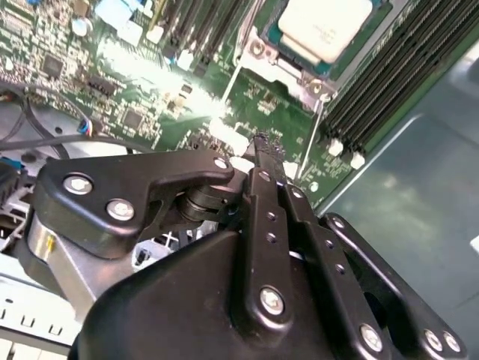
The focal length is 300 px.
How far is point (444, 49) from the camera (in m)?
0.184
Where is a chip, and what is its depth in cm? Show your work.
Pixel: (52, 67)
Edge pixels: (49, 76), (55, 58)
Span in the image = sqrt((55 - 49)^2 + (76 - 58)^2) = 19 px
Real span: about 1.3 cm
Depth = focal length * real span / span in the image = 300 * 1.3 / 19 = 20.5 cm
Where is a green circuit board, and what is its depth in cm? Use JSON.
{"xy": [152, 112], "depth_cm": 20.8}
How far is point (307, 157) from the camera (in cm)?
22.7
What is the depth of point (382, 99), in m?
0.199
